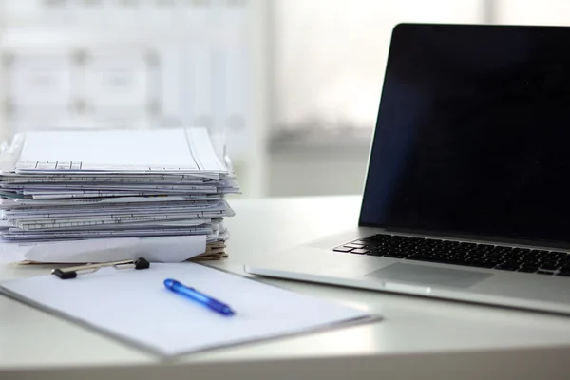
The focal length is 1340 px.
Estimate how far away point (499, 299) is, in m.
1.25
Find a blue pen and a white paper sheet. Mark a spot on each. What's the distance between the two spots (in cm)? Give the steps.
Blue pen: at (198, 296), depth: about 125.6 cm
White paper sheet: at (121, 151), depth: about 157.3 cm
Gap across the image: about 18.3 cm
Depth gap = 157.3 - 125.6 = 31.7 cm
Straight-line distance = sqrt(gap across the image^2 + depth gap^2) = sqrt(18.3^2 + 31.7^2) = 36.6 cm
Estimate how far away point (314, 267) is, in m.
1.36
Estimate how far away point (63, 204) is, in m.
1.46
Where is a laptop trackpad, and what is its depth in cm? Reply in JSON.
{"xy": [429, 275], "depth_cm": 131.9}
